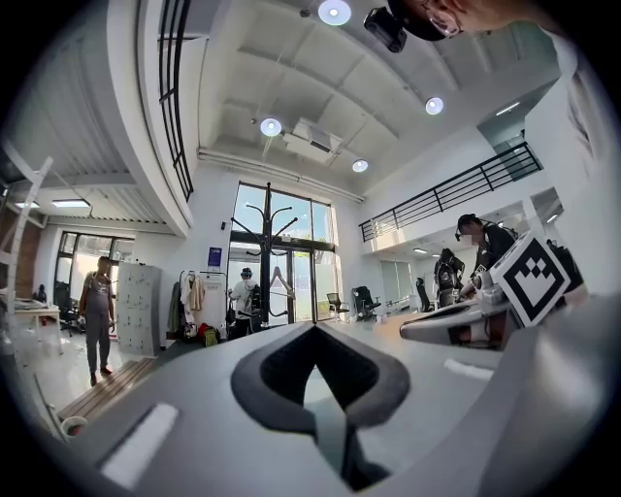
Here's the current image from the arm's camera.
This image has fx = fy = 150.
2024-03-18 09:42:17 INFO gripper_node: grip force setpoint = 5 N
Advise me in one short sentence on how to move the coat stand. Grip it by its central pole and keep it upright so it doesn't tip over.
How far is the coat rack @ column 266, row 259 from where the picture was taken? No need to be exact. 0.7 m
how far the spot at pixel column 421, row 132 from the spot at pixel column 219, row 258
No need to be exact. 6.9 m
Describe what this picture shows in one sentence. A fisheye view past dark gripper jaws shows a bright, high-ceilinged workspace with several people, a coat stand, clothes on a rail, office chairs and a black-and-white marker panel.
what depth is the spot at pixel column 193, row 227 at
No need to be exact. 2.9 m
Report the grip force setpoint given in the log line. 5 N
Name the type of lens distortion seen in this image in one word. Fisheye
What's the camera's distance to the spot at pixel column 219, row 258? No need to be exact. 3.0 m
